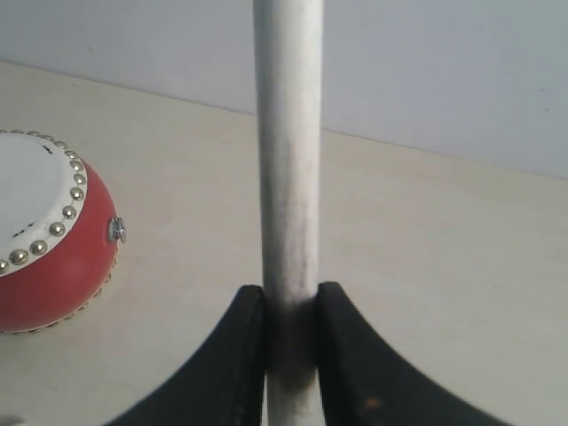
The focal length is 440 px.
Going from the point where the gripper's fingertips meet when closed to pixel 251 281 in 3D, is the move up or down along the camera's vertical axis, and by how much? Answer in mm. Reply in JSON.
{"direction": "down", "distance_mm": 39}

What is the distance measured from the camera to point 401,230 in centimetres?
40.3

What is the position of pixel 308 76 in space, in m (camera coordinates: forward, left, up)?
(0.087, -0.005, 0.024)

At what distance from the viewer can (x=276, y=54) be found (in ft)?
0.280

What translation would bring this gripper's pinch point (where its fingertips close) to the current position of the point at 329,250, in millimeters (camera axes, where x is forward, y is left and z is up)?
(267, -40, -15)

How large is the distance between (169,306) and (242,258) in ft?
0.232

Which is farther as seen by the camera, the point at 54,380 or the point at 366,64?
the point at 366,64

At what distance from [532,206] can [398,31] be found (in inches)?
8.49

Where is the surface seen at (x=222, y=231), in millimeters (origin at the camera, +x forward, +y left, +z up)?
(394, 54, -32)

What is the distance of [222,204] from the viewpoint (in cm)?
41.1

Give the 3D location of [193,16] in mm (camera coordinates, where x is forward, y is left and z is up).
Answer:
(403, 82, 164)

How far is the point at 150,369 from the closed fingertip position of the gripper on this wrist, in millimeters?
245

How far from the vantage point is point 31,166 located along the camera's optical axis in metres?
0.297

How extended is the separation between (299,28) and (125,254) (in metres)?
0.334

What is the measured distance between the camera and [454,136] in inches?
17.27

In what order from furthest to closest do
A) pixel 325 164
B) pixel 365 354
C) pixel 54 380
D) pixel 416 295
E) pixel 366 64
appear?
pixel 325 164
pixel 366 64
pixel 416 295
pixel 54 380
pixel 365 354

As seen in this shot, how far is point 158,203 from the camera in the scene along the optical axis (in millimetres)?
408

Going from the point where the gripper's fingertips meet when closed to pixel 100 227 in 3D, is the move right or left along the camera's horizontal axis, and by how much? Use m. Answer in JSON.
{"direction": "left", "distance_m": 0.130}

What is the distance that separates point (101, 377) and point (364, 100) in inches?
12.91

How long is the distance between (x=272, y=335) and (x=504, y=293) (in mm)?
331

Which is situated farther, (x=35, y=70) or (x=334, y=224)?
(x=35, y=70)

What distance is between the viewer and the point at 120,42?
1.482 ft

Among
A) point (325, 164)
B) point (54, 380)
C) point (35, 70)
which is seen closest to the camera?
point (54, 380)

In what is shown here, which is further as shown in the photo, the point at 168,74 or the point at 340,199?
the point at 168,74

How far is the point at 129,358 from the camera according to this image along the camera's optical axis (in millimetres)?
327

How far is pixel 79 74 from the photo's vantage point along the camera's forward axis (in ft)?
1.653
